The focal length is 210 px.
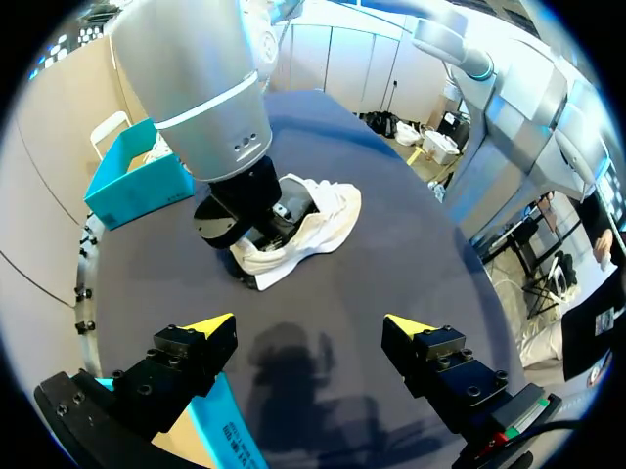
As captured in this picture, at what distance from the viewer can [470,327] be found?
327 mm

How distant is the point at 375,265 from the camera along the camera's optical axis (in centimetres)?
39.5

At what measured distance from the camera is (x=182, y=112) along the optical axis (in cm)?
10.0

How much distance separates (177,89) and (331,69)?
2.332 m

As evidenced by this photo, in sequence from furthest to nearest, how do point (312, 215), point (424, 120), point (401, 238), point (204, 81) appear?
point (424, 120) > point (401, 238) > point (312, 215) > point (204, 81)

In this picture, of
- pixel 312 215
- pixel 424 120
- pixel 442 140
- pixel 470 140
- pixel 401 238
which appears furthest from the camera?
pixel 424 120

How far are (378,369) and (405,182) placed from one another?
19.35 inches

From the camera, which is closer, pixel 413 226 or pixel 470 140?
pixel 413 226

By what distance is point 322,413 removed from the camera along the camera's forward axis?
0.245 m

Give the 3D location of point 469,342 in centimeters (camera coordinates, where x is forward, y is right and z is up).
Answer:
(30.9, 34.3, -22.4)

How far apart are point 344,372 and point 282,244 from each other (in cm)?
23.6

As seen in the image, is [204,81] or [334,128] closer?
[204,81]

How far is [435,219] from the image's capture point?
0.478 m

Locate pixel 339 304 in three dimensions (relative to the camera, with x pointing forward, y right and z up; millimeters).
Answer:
(350, 51, -115)

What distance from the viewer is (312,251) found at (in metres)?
0.371

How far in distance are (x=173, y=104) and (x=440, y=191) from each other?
1362 mm

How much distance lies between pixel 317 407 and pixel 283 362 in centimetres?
9.8

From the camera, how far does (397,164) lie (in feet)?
1.921

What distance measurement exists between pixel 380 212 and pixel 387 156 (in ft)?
0.844

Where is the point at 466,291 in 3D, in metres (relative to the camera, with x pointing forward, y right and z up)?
(0.372, 0.362, -0.122)

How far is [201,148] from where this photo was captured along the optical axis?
131mm

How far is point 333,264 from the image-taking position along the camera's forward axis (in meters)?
0.390
